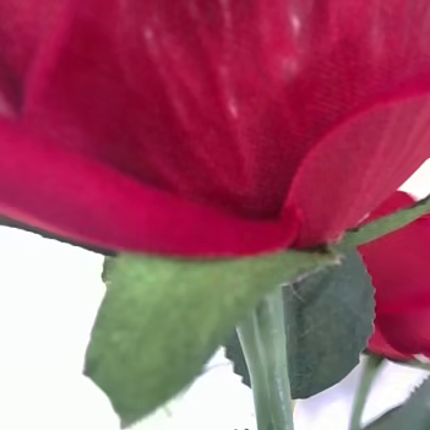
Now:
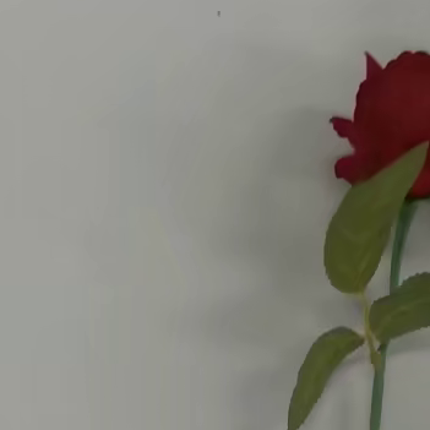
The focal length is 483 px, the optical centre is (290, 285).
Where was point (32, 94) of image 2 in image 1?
out of view
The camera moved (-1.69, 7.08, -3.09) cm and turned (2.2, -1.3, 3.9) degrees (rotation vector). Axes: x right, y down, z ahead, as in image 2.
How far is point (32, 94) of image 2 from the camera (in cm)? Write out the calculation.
In image 1: out of view, so can't triangulate
Estimated depth ~ 22.6 cm
